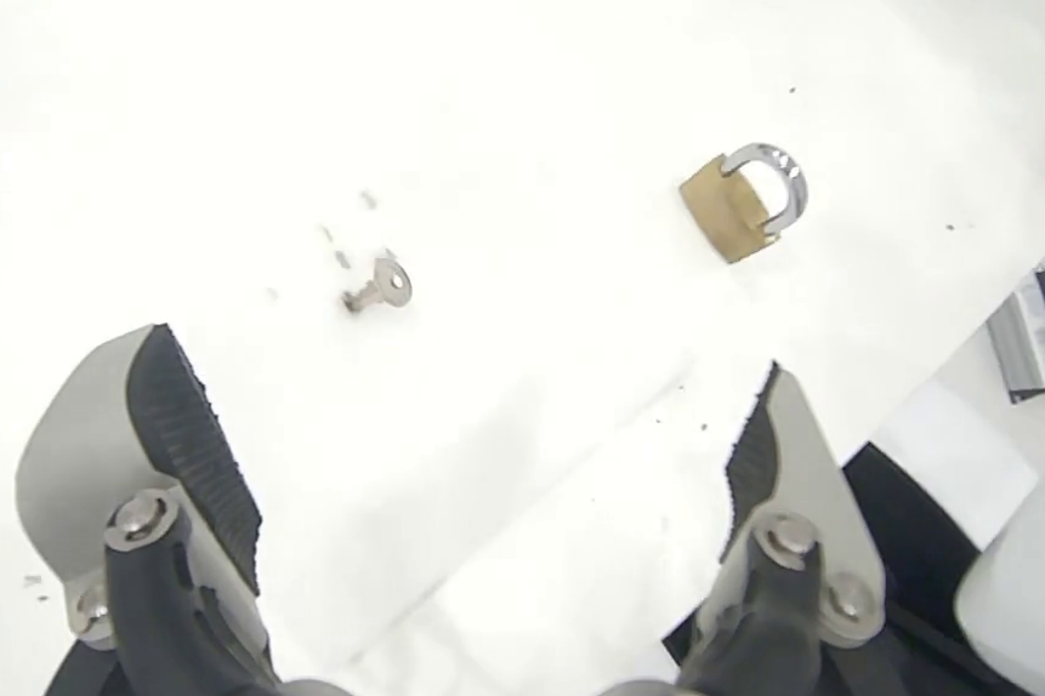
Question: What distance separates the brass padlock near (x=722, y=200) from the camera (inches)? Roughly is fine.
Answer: 10 in

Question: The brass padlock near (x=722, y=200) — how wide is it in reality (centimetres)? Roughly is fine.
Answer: 5 cm

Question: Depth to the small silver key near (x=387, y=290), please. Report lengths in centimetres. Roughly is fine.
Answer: 25 cm

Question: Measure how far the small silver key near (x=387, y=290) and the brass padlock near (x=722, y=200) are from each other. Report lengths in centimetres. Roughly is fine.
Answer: 15 cm

